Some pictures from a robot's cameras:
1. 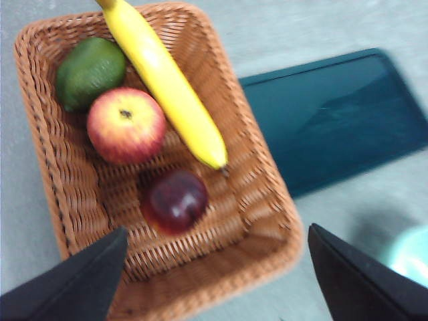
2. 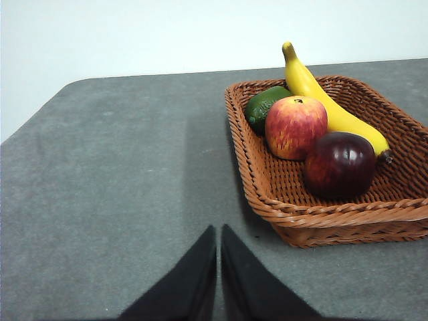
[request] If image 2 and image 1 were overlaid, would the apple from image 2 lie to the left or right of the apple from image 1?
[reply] right
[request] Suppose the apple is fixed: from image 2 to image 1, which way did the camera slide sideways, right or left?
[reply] right
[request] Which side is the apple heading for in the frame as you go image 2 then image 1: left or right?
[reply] left
